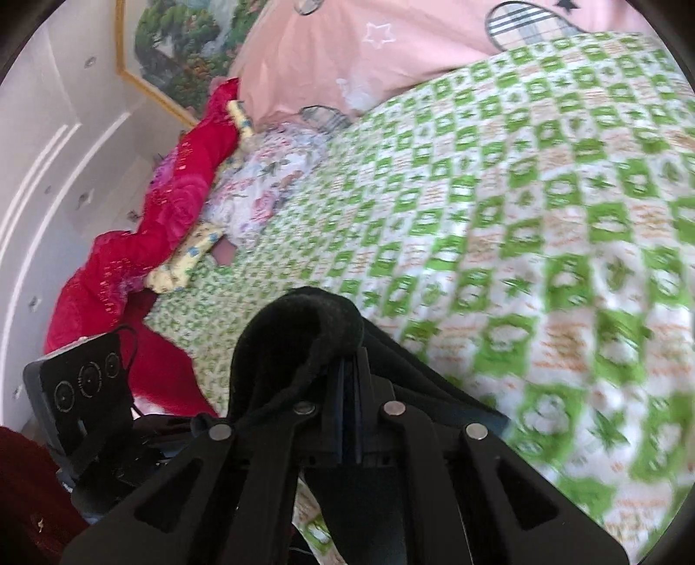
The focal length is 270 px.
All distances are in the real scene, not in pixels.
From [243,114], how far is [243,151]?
13.3 cm

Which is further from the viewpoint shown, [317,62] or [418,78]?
[317,62]

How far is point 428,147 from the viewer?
35.0 centimetres

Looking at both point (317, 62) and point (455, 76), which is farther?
point (317, 62)

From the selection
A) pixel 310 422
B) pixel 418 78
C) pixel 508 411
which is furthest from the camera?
pixel 418 78

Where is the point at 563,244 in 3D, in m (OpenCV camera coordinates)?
(0.158, -0.030, 0.143)

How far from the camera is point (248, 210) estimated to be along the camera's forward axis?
2.314ft

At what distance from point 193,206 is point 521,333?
81.4cm

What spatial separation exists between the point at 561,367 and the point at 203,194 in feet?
2.826

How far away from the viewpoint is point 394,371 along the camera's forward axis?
0.584ft

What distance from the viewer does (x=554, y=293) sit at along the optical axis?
0.440 feet

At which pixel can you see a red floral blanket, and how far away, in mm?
[173, 195], 649 mm

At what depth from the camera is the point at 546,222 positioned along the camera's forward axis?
164 mm

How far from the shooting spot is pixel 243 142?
75.7 cm

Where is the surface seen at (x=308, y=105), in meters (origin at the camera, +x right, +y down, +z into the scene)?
(-0.095, -0.478, 0.583)

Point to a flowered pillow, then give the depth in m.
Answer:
(265, 191), 0.704 m

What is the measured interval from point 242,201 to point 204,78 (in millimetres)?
874

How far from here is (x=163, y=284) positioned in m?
0.664

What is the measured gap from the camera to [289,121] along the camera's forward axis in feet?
2.274
